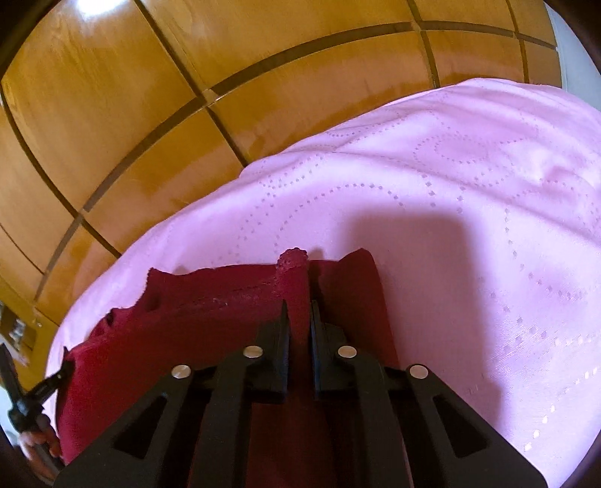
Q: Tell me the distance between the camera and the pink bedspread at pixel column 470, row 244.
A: The depth is 11 cm.
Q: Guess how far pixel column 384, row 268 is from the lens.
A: About 14 cm from the camera.
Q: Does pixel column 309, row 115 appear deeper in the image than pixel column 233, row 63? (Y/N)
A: Y
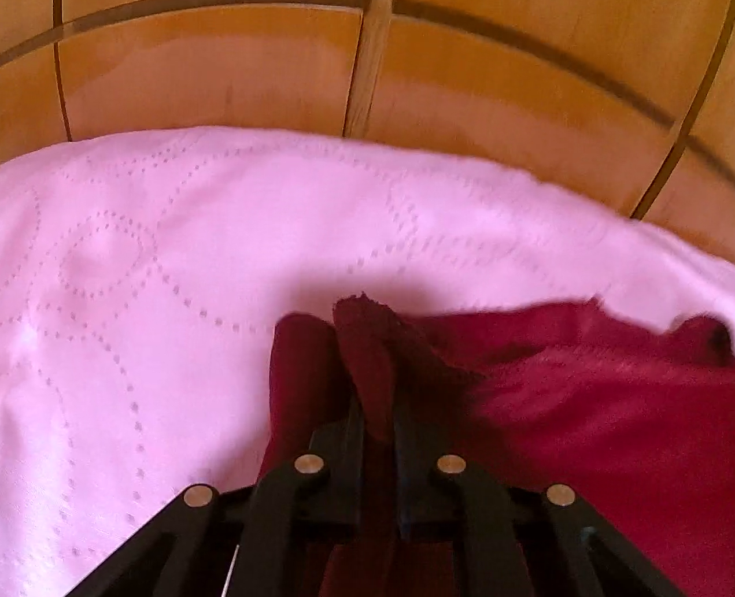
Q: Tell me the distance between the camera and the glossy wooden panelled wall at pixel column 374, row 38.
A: The depth is 26 cm.
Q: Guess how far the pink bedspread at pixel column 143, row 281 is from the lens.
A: About 15 cm from the camera.
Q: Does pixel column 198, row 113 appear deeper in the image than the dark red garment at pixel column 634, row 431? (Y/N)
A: Y
